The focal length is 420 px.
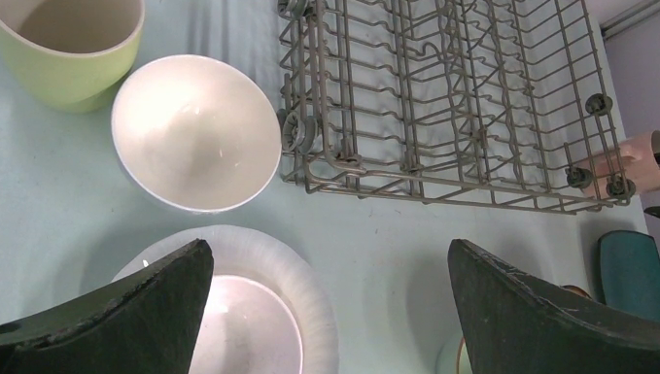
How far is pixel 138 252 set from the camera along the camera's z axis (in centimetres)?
30.8

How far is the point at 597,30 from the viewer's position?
822 mm

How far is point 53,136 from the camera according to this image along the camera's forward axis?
0.300m

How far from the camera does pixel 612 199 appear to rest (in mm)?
533

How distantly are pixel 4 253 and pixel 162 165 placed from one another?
0.117 m

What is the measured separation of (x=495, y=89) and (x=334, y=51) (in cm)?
26.5

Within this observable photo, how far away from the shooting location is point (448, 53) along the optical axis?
0.556m

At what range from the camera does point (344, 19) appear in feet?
1.547

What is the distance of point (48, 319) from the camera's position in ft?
0.258

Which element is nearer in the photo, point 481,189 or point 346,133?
point 346,133

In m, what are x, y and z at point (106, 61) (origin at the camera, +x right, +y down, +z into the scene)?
(-0.131, -0.073, 0.245)

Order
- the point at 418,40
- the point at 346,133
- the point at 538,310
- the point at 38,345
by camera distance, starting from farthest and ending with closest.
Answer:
the point at 418,40, the point at 346,133, the point at 538,310, the point at 38,345

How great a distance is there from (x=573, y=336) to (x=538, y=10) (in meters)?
0.786

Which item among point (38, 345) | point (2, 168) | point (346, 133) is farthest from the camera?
point (346, 133)

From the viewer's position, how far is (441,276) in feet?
1.480

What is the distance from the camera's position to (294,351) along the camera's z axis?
289mm

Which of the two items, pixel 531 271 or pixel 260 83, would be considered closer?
pixel 260 83

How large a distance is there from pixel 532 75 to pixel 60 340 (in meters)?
0.716

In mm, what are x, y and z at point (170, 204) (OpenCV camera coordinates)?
(-103, 11, 269)

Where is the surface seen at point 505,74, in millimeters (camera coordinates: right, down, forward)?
(256, -164, 607)

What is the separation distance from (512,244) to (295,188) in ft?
0.999

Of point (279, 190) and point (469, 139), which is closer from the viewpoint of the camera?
point (279, 190)
